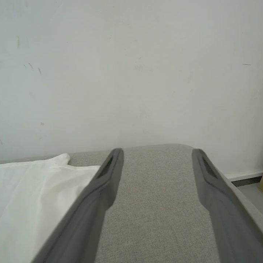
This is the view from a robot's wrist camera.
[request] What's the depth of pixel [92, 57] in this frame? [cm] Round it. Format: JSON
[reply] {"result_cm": 49}
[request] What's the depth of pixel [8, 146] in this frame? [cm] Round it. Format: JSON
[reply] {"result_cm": 58}
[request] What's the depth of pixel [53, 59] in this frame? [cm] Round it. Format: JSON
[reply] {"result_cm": 49}
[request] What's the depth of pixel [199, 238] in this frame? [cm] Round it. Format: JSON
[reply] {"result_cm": 25}
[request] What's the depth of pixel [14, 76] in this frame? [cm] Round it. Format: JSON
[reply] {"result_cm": 49}
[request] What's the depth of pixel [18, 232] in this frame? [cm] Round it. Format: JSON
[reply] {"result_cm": 26}
